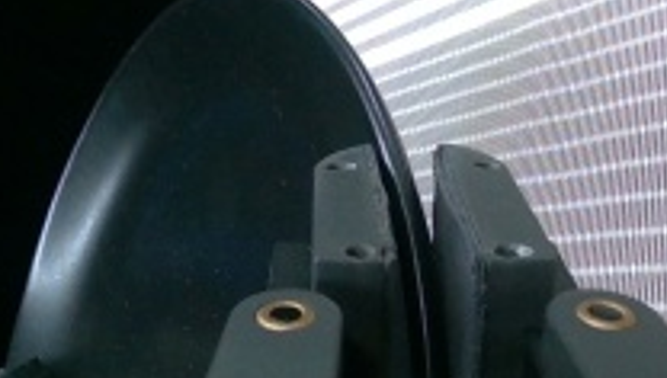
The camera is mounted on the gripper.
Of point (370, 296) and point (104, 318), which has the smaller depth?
Point (370, 296)
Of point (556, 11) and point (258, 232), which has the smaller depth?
Point (258, 232)
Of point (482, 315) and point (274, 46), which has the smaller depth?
Point (482, 315)
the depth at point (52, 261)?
253 millimeters
